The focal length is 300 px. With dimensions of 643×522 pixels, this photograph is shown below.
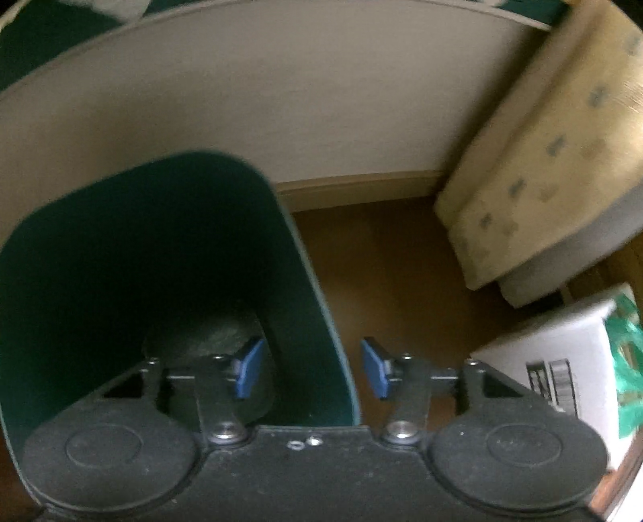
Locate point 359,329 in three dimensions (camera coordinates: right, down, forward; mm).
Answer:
(51, 74, 395)

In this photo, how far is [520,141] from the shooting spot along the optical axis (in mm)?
241

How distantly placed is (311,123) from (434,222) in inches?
10.92

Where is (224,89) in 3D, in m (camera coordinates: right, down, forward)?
(-0.085, -0.162, 0.213)

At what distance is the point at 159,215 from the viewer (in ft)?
0.657

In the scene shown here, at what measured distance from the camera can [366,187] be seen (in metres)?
0.415

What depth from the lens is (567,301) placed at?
1.093 ft

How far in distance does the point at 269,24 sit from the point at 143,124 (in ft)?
0.486

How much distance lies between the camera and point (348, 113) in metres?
0.276

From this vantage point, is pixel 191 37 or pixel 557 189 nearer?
pixel 191 37

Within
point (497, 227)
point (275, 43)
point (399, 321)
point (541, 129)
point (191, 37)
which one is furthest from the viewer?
point (399, 321)

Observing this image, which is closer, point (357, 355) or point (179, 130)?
point (179, 130)

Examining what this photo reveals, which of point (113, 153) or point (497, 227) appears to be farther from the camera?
point (497, 227)

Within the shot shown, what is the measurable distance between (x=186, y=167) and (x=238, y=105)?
0.356 feet

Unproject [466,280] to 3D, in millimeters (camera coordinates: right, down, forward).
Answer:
(233, 9, 437)

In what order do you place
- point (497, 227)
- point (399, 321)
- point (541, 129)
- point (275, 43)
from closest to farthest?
point (275, 43), point (541, 129), point (497, 227), point (399, 321)

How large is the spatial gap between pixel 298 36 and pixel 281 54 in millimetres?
22

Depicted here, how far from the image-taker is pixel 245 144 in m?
0.288

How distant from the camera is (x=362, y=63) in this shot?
8.41 inches

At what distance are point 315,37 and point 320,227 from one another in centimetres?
27.9

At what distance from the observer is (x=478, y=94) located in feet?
0.852

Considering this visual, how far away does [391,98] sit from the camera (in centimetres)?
26.3

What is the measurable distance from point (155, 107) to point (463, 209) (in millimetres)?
401
